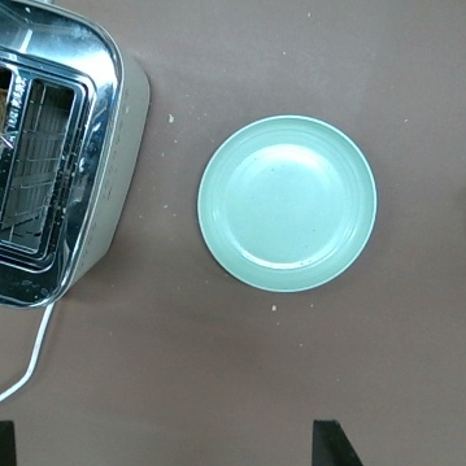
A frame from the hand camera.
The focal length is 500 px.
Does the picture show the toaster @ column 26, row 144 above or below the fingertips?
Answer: above
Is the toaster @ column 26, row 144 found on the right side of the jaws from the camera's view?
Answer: no
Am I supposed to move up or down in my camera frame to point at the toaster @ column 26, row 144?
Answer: up
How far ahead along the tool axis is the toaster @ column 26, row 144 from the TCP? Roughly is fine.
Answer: 27 cm
